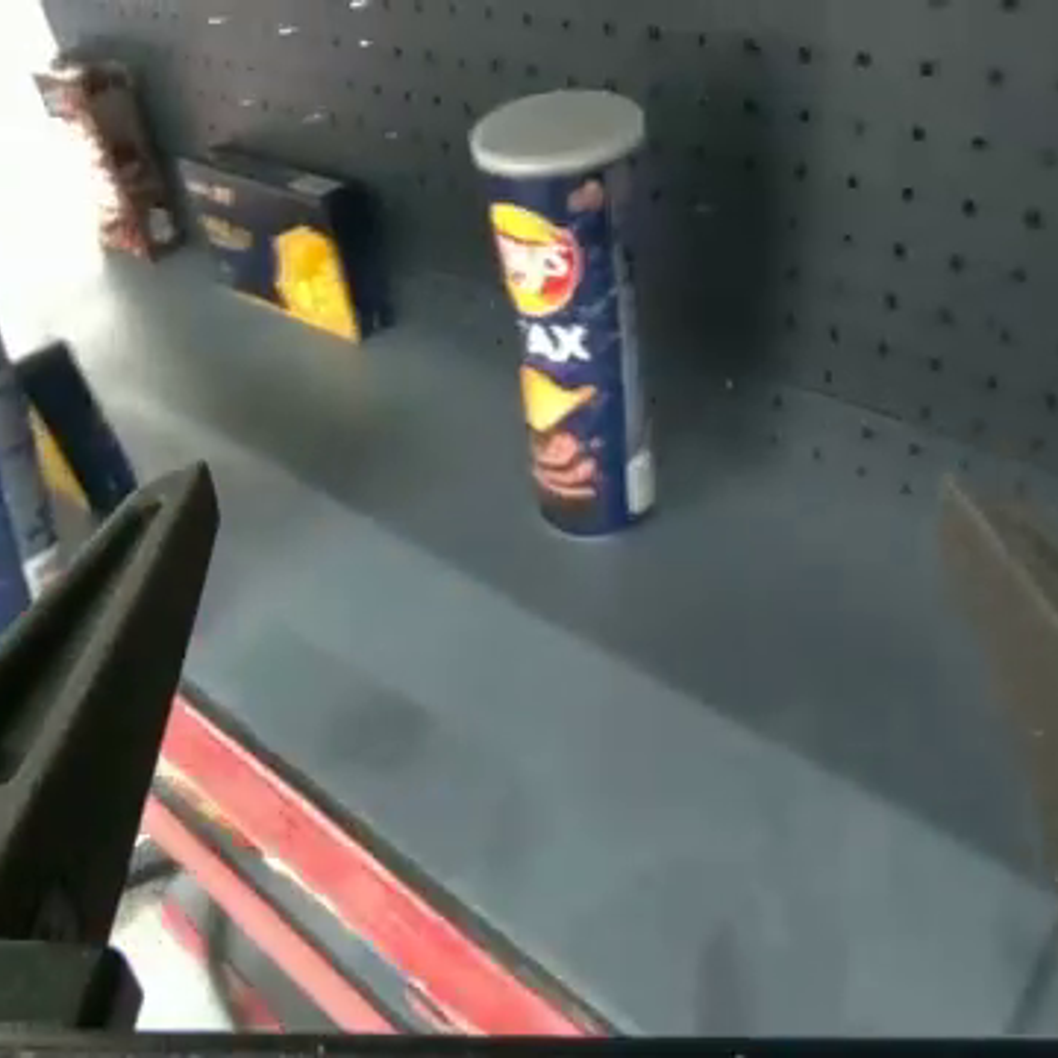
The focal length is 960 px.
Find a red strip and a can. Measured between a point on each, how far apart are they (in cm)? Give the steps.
Red strip: pixel (486, 997), depth ≈ 35.7 cm
Can: pixel (556, 145), depth ≈ 37.0 cm
Offset across the image ≈ 32.5 cm
Depth offset = 37.0 - 35.7 = 1.3 cm
Distance = √(offset across the image² + depth offset²) = √(32.5² + 1.3²) = 32.5 cm
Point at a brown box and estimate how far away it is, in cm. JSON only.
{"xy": [86, 86], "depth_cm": 76.8}
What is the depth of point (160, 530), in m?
0.108
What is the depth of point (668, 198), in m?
0.510
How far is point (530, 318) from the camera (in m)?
0.412
